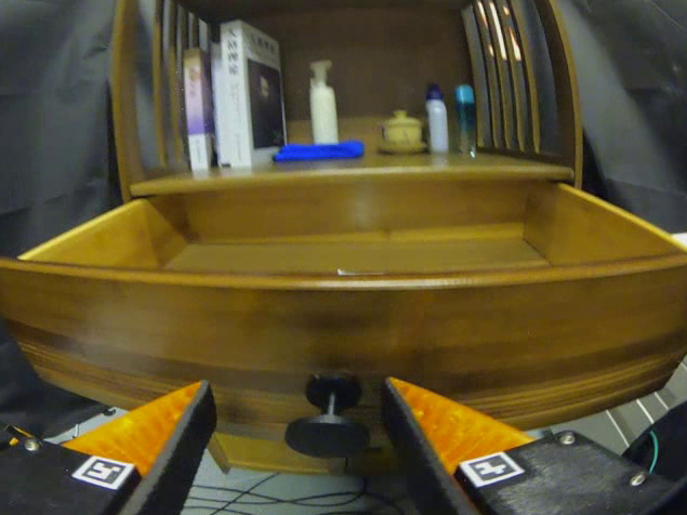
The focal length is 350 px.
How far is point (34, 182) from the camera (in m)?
0.760
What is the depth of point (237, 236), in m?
0.500
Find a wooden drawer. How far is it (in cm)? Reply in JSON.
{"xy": [485, 287], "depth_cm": 12.8}
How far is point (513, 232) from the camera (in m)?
0.422
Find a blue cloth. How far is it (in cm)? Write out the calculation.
Pixel: (345, 149)
Edge pixels: (277, 153), (362, 149)
Size in the image = √((362 - 277)² + (153 - 149)²) = 85 px
True size ≈ 13.7 cm
Distance from the camera = focal length × true size / size in the image = 350 × 13.7 / 85 = 56.4 cm
